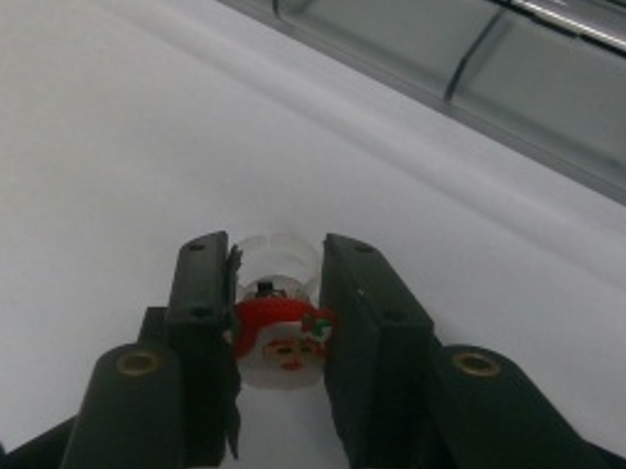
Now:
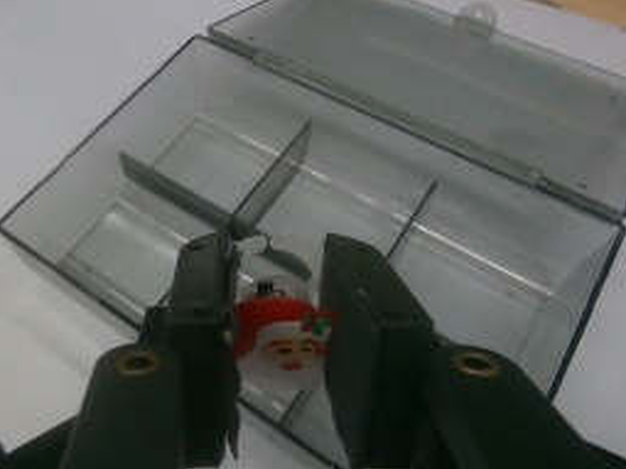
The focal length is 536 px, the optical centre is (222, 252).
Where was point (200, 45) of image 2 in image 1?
out of view
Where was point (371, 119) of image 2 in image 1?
out of view
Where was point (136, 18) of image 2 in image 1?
out of view
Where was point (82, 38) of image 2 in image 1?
out of view
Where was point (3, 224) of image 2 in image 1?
out of view
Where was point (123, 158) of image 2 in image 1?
out of view
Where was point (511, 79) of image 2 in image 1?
out of view
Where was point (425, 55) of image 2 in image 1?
out of view
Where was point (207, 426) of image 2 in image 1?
on the gripper
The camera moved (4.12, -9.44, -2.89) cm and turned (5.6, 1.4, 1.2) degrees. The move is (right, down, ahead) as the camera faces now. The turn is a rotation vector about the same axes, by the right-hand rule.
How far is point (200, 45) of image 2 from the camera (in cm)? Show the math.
Match in image 1: out of view, so can't triangulate
Depth by eye ≈ 23.9 cm
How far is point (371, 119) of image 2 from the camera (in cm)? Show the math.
Match in image 1: out of view, so can't triangulate
Depth by eye ≈ 21.4 cm
